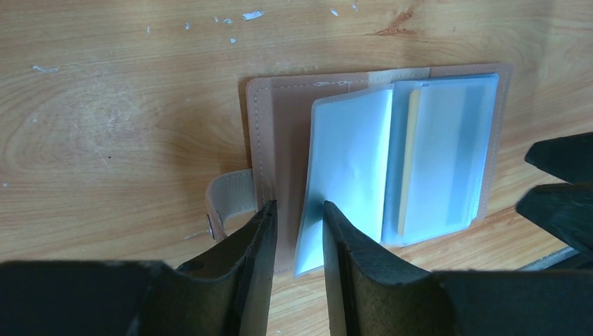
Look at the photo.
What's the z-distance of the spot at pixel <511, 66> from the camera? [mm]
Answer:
188 mm
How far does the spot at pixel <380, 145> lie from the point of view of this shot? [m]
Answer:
0.159 m
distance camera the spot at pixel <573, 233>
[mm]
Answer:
116 mm
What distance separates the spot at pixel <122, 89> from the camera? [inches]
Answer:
4.6 in
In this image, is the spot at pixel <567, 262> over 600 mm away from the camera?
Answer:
no
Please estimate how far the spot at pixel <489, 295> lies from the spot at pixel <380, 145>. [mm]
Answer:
131 mm
